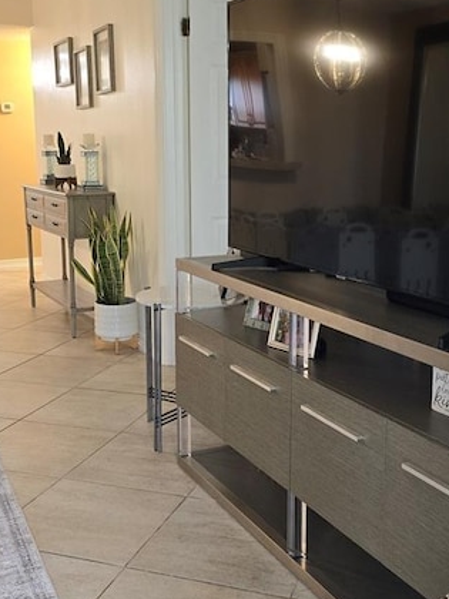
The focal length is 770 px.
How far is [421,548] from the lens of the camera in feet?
5.23

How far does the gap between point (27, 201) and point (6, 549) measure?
11.8ft

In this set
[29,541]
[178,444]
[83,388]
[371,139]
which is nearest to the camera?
[371,139]

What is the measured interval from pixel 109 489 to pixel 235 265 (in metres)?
0.88

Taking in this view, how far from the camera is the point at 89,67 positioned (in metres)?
4.77

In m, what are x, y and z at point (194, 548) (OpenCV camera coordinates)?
(-0.09, 0.73, 2.26)

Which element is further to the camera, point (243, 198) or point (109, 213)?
point (109, 213)

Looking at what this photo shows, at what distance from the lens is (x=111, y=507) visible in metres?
2.51

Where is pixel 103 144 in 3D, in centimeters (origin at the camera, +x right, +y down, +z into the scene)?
(-75, -96, 474)

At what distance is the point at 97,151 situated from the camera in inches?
186

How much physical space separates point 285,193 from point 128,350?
2.25 m

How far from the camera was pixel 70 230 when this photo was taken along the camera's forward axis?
4556mm

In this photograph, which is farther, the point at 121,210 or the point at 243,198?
the point at 121,210

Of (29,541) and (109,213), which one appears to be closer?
(29,541)

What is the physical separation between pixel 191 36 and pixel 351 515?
2652mm

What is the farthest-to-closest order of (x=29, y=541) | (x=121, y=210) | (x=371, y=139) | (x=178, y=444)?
(x=121, y=210)
(x=178, y=444)
(x=29, y=541)
(x=371, y=139)

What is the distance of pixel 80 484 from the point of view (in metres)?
2.66

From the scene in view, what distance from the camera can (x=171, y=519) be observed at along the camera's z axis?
7.96ft

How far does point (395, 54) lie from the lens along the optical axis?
5.82ft

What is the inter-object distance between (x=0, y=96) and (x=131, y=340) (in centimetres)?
336

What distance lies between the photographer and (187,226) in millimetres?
3934

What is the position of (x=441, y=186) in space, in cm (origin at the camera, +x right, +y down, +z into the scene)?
(47, -24, 166)

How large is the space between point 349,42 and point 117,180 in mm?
2785
